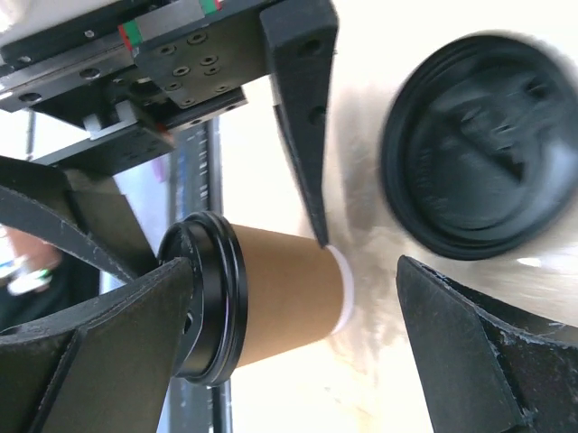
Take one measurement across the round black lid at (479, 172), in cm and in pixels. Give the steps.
Real span ~ 9.1 cm
Opposite edges: (479, 35), (479, 259)
Apparent span = 259 - 35 = 224 px
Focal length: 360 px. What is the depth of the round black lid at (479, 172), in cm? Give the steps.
Distance = focal length * real span / apparent span = 360 * 9.1 / 224 = 14.6 cm
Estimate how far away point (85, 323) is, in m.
0.079
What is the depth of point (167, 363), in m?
0.123
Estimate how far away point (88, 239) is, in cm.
14.8
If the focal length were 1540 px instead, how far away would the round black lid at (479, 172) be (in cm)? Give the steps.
Distance = focal length * real span / apparent span = 1540 * 9.1 / 224 = 62.6 cm
